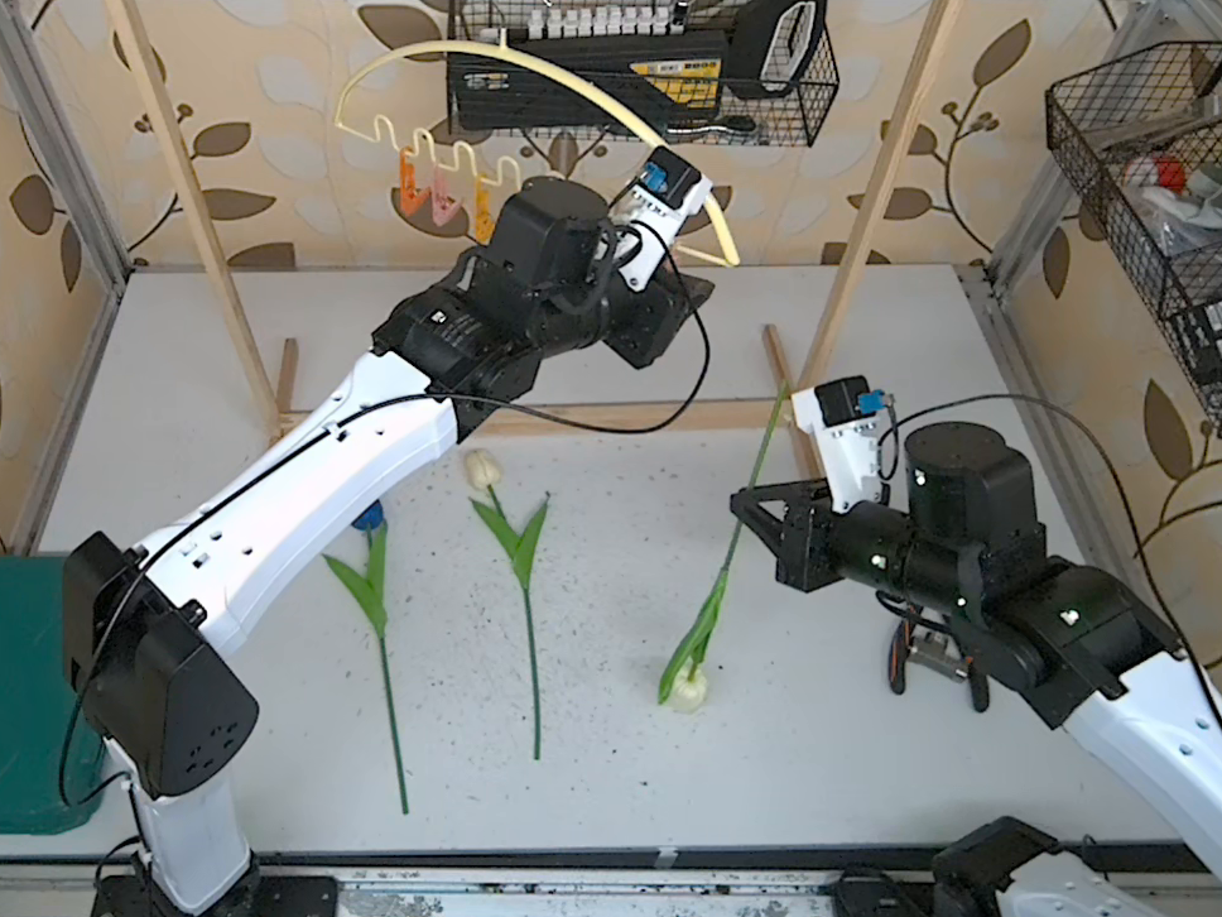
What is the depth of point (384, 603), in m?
0.94
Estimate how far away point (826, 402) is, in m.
0.66
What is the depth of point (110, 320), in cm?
123.3
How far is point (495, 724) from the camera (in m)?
0.87
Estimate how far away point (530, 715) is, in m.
0.87
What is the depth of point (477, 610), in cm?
93.6
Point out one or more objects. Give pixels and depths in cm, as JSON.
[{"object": "blue tulip flower", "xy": [373, 590], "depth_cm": 93.3}]
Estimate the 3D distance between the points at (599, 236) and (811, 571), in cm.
28.1
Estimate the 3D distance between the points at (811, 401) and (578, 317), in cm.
18.8
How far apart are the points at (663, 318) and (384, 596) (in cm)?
46.5
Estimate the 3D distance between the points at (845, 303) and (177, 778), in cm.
70.4
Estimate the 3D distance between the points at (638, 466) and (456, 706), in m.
0.33
